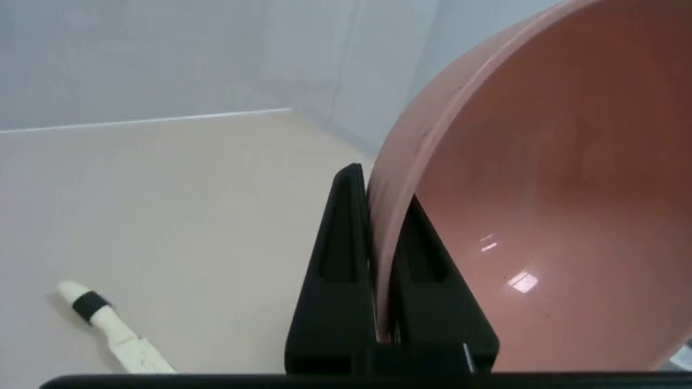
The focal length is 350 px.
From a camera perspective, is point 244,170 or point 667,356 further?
point 244,170

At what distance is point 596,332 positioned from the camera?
149mm

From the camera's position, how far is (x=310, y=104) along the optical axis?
41.65 inches

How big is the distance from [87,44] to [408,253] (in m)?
0.676

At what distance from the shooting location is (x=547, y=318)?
155 millimetres

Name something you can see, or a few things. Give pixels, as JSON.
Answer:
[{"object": "dark band", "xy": [90, 306]}]

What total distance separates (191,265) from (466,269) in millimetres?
376

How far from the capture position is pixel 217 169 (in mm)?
654

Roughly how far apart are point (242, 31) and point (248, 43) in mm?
32

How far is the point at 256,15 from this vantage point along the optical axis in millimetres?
754

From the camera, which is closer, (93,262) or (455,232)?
(455,232)

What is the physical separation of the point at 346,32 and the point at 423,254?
3.332ft

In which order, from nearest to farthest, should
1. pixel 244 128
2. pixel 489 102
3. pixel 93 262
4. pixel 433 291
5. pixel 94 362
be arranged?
pixel 433 291 < pixel 489 102 < pixel 94 362 < pixel 93 262 < pixel 244 128

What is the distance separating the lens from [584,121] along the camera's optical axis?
142mm

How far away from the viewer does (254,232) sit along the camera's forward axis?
52.5cm

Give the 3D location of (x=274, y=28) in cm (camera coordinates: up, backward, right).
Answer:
(38.8, -80.7, -16.3)

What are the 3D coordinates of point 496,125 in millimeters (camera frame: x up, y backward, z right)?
(29, -142, 61)

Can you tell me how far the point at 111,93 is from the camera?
61.8cm
